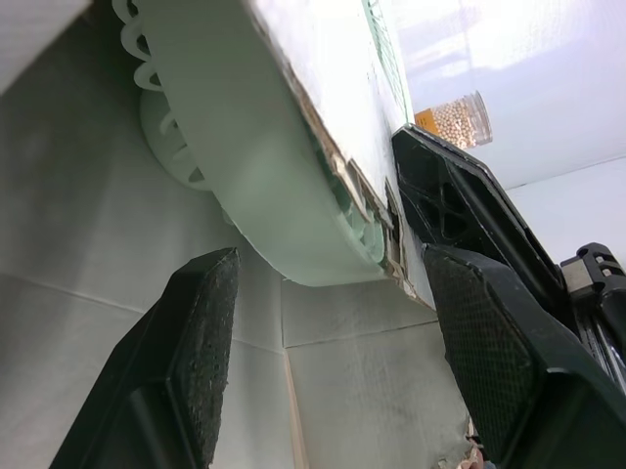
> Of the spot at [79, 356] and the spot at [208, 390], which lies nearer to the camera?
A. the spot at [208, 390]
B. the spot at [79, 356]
A
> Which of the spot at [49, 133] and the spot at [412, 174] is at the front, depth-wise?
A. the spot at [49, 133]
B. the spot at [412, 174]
A
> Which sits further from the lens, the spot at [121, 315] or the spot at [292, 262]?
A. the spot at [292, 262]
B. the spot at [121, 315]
B
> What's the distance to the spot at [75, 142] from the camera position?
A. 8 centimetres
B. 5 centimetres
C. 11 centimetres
C
